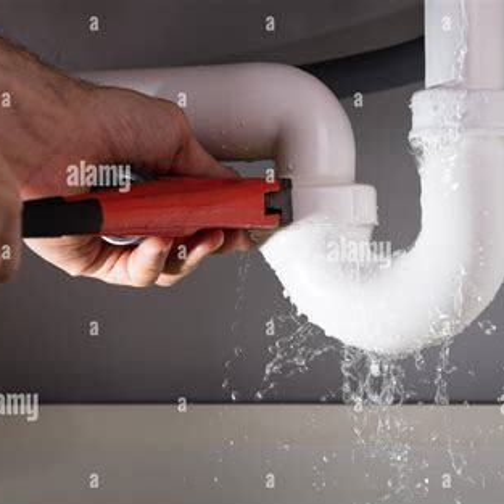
farther one between the black rubber grip near 61,218 and the white pvc pipe near 256,116: The white pvc pipe.
